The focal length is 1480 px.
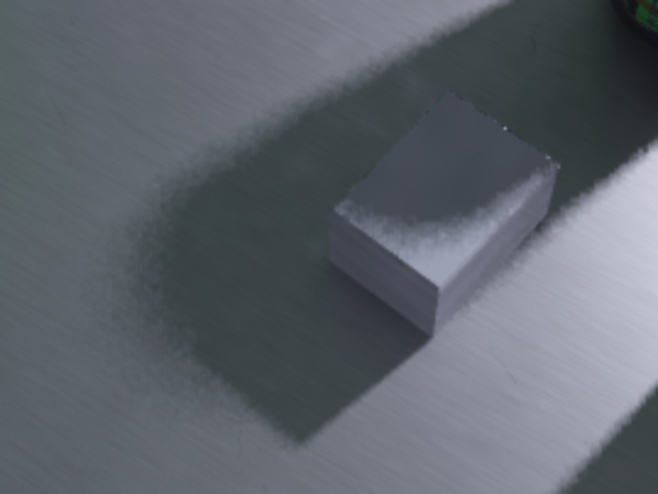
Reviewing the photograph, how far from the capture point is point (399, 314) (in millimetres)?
514

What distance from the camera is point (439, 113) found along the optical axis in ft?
1.67

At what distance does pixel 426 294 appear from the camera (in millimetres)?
486

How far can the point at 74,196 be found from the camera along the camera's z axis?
1.763 ft

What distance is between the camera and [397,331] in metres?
0.51

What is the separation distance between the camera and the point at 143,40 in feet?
1.87

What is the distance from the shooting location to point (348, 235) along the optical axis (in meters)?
0.50

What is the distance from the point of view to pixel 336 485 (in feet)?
1.59

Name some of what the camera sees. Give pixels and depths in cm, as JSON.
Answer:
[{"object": "block", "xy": [441, 211], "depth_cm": 49.2}]
